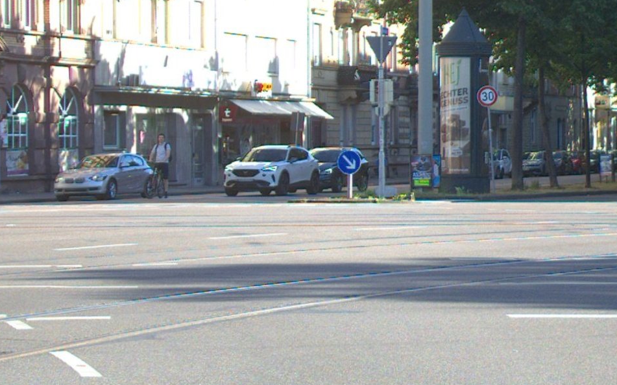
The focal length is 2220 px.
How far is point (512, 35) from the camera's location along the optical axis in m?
72.9

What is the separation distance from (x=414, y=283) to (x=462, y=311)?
275 centimetres

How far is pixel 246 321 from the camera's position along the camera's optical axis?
16.3 meters

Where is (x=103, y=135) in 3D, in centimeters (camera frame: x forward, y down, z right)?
(7668, -194, -703)

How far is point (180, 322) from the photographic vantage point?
16.3m

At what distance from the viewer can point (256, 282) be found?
800 inches

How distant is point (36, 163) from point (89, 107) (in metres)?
3.93

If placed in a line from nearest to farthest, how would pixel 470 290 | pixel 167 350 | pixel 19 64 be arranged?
pixel 167 350 < pixel 470 290 < pixel 19 64

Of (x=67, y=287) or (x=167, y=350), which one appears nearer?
(x=167, y=350)

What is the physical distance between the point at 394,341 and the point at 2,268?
862 centimetres

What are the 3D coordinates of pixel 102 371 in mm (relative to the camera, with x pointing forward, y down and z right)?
(13155, 1046, -1210)

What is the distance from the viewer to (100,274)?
2138 cm

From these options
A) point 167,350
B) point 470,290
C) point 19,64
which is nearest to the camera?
point 167,350

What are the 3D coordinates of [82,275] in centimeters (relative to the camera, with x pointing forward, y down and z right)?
(2130, 78, -215)

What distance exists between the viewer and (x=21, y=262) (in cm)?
2384

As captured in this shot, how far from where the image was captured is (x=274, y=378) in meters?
12.9

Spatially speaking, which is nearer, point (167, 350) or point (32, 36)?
point (167, 350)

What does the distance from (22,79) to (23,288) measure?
169ft

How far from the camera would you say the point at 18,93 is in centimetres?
7036

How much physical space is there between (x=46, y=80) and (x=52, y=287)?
5370cm

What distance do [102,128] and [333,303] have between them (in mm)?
59089

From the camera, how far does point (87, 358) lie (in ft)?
45.2

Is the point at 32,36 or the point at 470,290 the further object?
the point at 32,36
